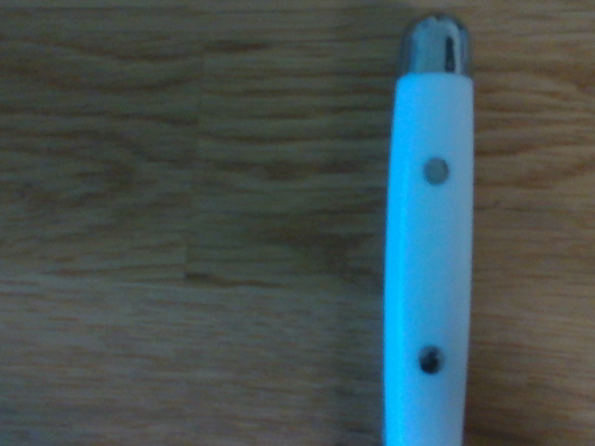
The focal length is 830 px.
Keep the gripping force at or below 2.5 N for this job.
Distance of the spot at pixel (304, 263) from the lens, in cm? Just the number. 15.8
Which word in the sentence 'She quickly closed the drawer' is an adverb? Quickly
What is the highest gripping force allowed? 2.5 N
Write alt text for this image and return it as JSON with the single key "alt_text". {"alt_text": "A slim white object with a metal cap and two round studs lying on a wood-grain surface"}
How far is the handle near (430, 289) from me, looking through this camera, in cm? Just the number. 14.3
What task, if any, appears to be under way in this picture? No clear task is visible
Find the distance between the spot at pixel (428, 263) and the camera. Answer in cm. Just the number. 14.4
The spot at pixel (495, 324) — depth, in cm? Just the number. 15.7
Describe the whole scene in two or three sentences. A long, slim white object, which looks like a utensil handle, lies on a wood-grain surface toward the right side of the view. It has a shiny metal cap at its upper end and two round metal studs along its length. The image is somewhat blurry, and the object runs out of view at the bottom.
